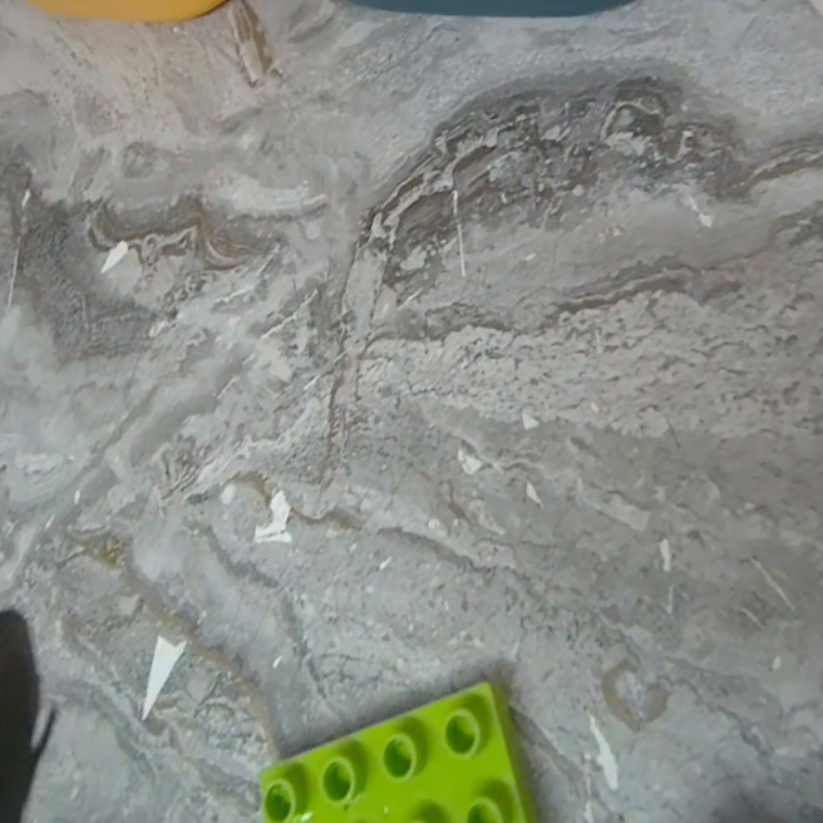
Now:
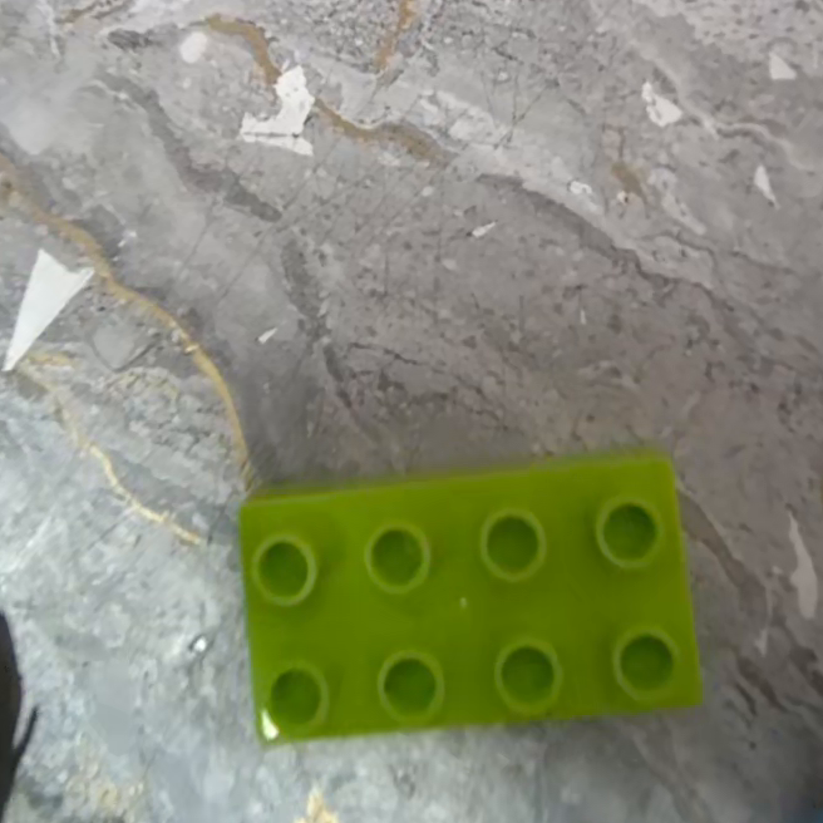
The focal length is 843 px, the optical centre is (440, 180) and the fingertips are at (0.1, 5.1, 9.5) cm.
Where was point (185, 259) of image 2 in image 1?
[231, 623]
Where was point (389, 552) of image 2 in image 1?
[332, 780]
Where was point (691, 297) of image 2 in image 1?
[504, 577]
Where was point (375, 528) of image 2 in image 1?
[324, 766]
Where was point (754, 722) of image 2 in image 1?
out of view
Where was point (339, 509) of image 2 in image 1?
[307, 761]
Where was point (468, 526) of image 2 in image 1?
[373, 753]
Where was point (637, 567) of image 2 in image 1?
[468, 758]
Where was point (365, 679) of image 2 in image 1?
out of view
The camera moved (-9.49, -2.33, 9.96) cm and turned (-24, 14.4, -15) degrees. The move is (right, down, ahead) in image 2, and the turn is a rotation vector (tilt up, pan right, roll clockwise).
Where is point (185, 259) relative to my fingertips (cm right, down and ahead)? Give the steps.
Same point in image 1: (231, 623)
Lens distortion: small
Corrected for the turn = (231, 623) rotated by (24, -14.4, 15) degrees = (-43, 167)
Shift in x = -43 - 185 = -228 px
Pixels from centre = -43 - 440 = -483 px
Depth = (focal length × move right - pixels from centre × move ahead) / shift = (843 × (-9.49) - (-483) × 9.96) / (-228) = (-8000.07 - (-4810.68)) / (-228) = -3189.39 / (-228) = 14.0 cm
Right of the camera = (x - centre x) × depth / focal length = (185 - 440) × 14.0 / 843 = -4.2 cm
Down from the camera = (y - centre y) × depth / focal length = (259 - 180) × 14.0 / 843 = 1.3 cm
From the fingertips = (right, down, depth) - fingertips = (-4.2, 1.3, 14.0) - (0.1, 5.1, 9.5) = (-4.3, -3.8, 4.5) cm
Would the fingertips close on that exact spot? no
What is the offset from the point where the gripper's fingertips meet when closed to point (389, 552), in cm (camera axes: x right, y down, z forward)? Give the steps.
Same point in image 1: (332, 780)
Lens distortion: small
Corrected for the turn = (332, 780) rotated by (24, -14.4, 15) degrees = (45, 311)
Shift in x = 45 - 389 = -344 px
Pixels from centre = 45 - 440 = -395 px
Depth = (focal length × move right - pixels from centre × move ahead) / shift = (843 × (-9.49) - (-395) × 9.96) / (-344) = (-8000.07 - (-3934.2)) / (-344) = -4065.87 / (-344) = 11.8 cm
Right of the camera ≈ -0.7 cm
Down from the camera ≈ 4.9 cm
From the fingertips = (right, down, depth) - fingertips = (-0.7, 4.9, 11.8) - (0.1, 5.1, 9.5) = (-0.8, -0.2, 2.3) cm
Would the fingertips close on that exact spot? no
